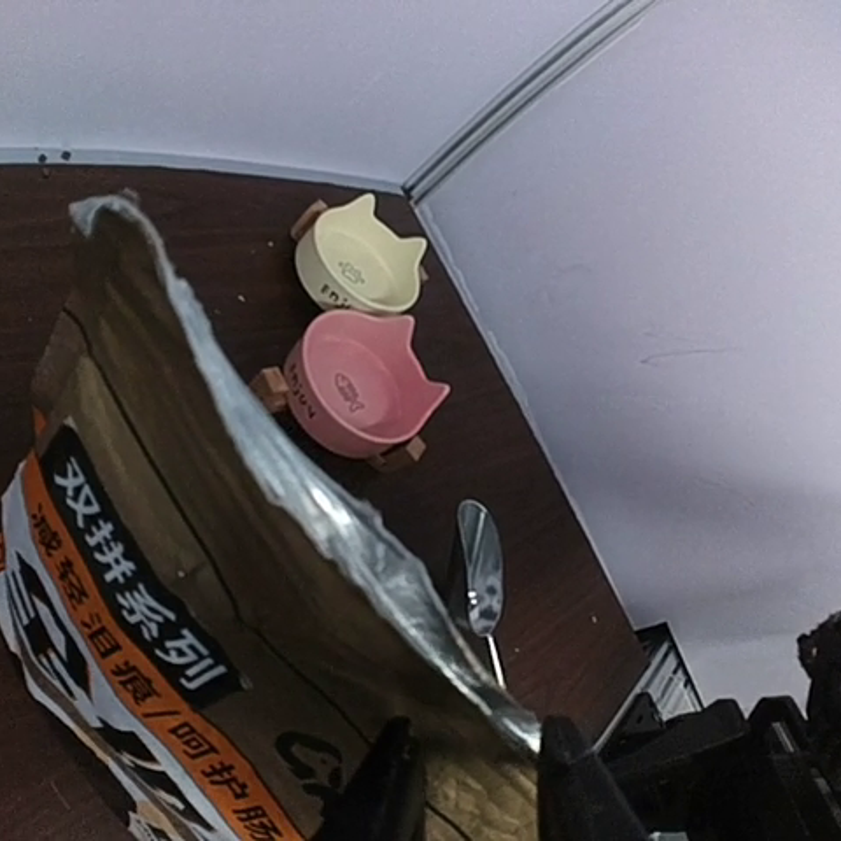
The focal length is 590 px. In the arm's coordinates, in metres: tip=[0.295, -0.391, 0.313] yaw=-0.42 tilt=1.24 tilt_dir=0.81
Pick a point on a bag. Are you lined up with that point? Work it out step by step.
Bag: pixel (219, 617)
Going straight down, the gripper lands at: (480, 743)
Error right in the picture ≈ -0.044 m
Error up in the picture ≈ 0.015 m
Picture right, in the arm's axes = (cos(yaw), sin(yaw)) = (cos(-0.42), sin(-0.42)) = (0.913, -0.408)
Picture up, in the arm's axes = (-sin(yaw), cos(yaw)) = (0.408, 0.913)
Move = error right * picture right + error up * picture up = -0.044 * (0.913, -0.408) + 0.015 * (0.408, 0.913) = (-0.034, 0.032) m
Goal = tip + move = (0.295, -0.391) + (-0.034, 0.032) = (0.261, -0.359) m
Distance to move = sqrt((-0.034)^2 + 0.032^2) = 0.047 m
Lined up (within 0.02 m)? 0.047 >= 0.02, so no
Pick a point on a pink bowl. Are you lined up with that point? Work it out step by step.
Pink bowl: pixel (363, 395)
Going straight down, the gripper lands at: (480, 743)
Error right in the picture ≈ 0.110 m (as if seen from straight overhead; perspective puts the point's pixel left of the landing spot)
Error up in the picture ≈ 0.332 m
Picture right, in the arm's axes = (cos(yaw), sin(yaw)) = (cos(-0.42), sin(-0.42)) = (0.913, -0.408)
Picture up, in the arm's axes = (-sin(yaw), cos(yaw)) = (0.408, 0.913)
Move = error right * picture right + error up * picture up = 0.110 * (0.913, -0.408) + 0.332 * (0.408, 0.913) = (0.236, 0.258) m
Goal = tip + move = (0.295, -0.391) + (0.236, 0.258) = (0.531, -0.133) m
Distance to move = sqrt(0.236^2 + 0.258^2) = 0.350 m
Lined up (within 0.02 m)? 0.350 >= 0.02, so no
